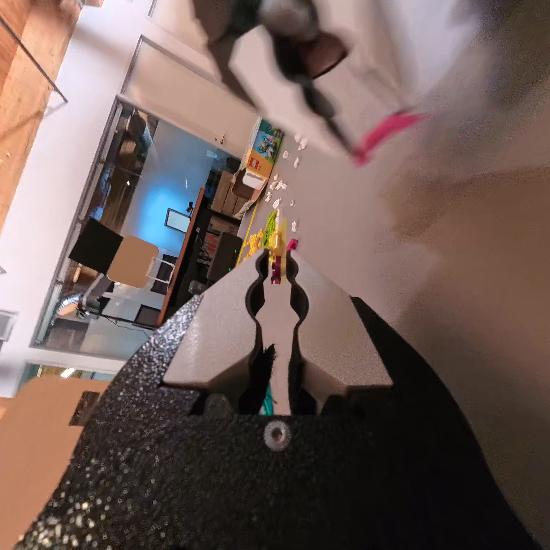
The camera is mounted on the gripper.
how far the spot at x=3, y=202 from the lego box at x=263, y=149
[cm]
Looks like 419.7 centimetres.
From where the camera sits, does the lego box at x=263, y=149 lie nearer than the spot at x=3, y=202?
Yep
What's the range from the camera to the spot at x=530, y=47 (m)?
The depth is 0.107 metres.
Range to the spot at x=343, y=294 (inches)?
Estimated at 3.8 inches.
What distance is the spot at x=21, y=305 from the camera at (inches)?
Roughly 122.0 inches.
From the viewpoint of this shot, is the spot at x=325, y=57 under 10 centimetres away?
Nope
